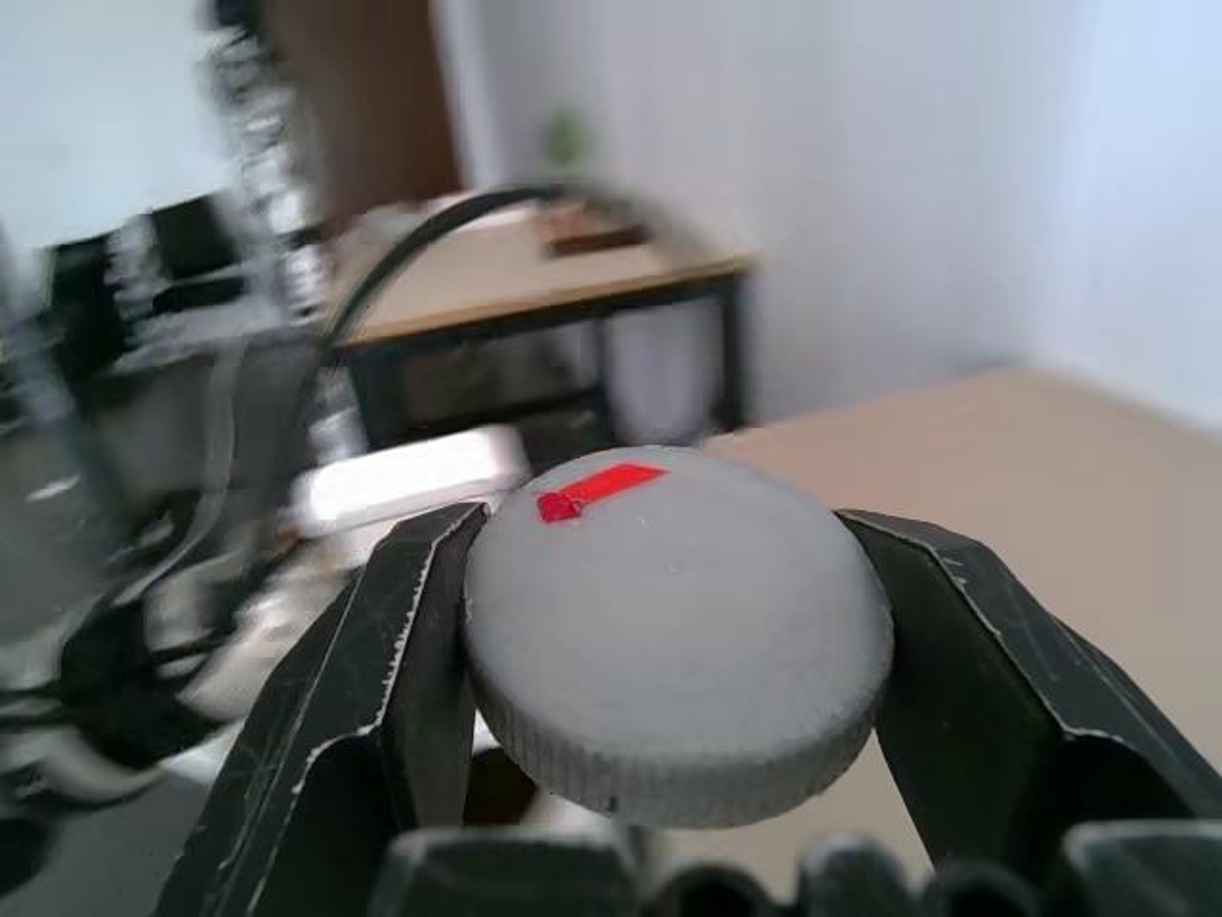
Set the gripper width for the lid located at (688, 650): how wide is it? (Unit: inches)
Approximately 1.8 in.

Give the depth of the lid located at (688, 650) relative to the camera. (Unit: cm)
It's about 7.5 cm away.

